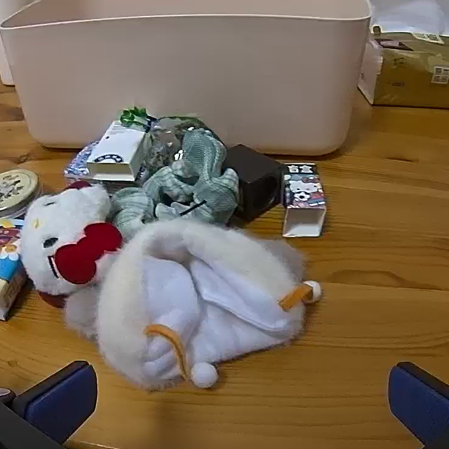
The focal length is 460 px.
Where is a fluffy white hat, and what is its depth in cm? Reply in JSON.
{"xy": [203, 296], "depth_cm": 20.8}
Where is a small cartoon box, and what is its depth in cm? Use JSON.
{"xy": [302, 199], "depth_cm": 27.3}
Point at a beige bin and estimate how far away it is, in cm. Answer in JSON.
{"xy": [185, 67], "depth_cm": 28.7}
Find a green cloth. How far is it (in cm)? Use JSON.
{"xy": [184, 188], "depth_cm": 28.0}
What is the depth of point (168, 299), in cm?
20.1
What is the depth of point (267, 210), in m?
0.303
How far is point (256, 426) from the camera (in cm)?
19.2
